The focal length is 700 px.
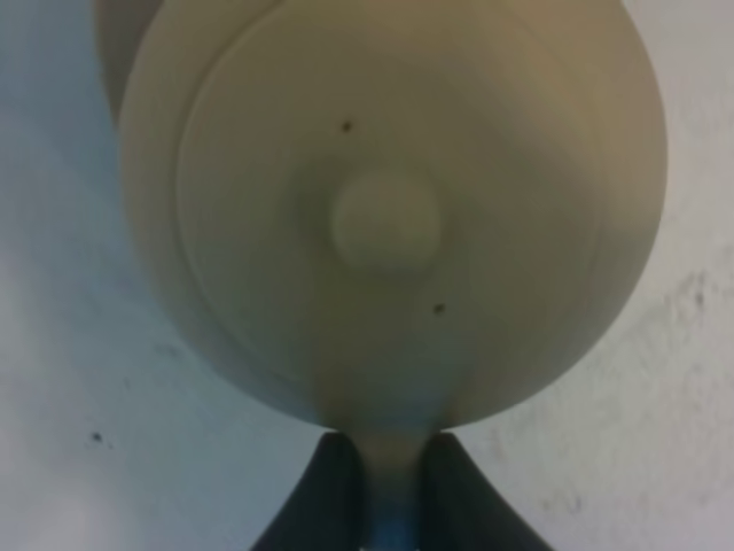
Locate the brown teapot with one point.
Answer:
(390, 217)

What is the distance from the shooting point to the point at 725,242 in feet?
0.57

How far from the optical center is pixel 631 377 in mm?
190

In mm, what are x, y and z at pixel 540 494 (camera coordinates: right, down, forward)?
(52, 66, 209)

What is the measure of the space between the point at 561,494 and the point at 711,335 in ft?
0.21

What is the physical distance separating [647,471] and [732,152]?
3.70 inches

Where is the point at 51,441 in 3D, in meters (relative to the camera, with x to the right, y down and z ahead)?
(-0.091, 0.049, 0.204)

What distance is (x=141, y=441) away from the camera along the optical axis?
201mm

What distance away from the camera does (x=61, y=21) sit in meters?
0.15

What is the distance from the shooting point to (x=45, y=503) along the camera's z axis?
214mm

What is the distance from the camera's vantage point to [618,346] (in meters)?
0.19

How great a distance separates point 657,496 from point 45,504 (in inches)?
7.21

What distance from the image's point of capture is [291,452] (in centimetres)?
19.8

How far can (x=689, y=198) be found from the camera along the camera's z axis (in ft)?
0.55

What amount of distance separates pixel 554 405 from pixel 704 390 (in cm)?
4.0
